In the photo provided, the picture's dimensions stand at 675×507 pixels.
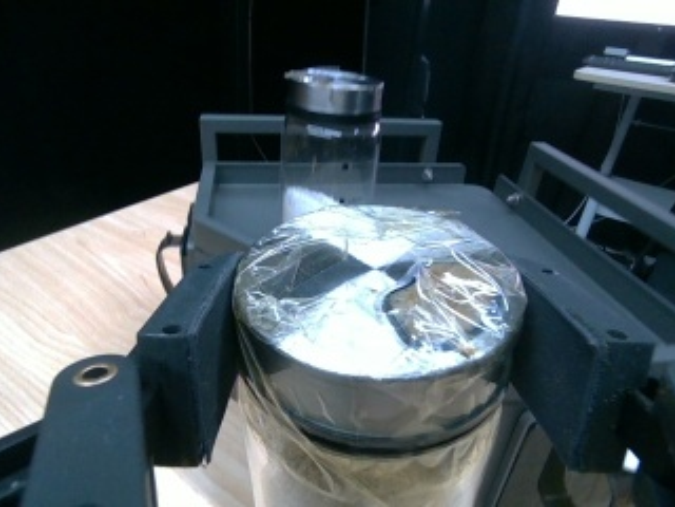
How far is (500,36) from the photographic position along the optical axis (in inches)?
78.96

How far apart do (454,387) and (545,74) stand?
2345mm

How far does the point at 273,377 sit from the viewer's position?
7.3 centimetres

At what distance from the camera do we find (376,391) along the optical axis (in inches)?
2.59

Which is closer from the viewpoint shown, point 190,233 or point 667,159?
point 190,233

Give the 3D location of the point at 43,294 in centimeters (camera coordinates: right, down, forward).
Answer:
(-23.2, 3.2, 35.6)

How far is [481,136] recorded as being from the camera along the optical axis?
7.421ft

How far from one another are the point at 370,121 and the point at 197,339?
19.3 cm

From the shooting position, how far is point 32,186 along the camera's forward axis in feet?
3.300

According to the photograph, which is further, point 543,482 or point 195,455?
point 543,482

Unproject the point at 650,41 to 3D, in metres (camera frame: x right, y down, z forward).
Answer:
(1.216, -0.825, 1.793)

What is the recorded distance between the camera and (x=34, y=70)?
0.934 metres

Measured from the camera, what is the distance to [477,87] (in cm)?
214.5

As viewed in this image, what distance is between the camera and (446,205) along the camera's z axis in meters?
0.327

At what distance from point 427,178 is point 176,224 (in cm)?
26.2

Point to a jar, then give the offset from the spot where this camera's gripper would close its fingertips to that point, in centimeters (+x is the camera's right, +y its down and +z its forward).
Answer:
(378, 317), offset (0.0, 0.4, -3.8)

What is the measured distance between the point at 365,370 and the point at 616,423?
39mm
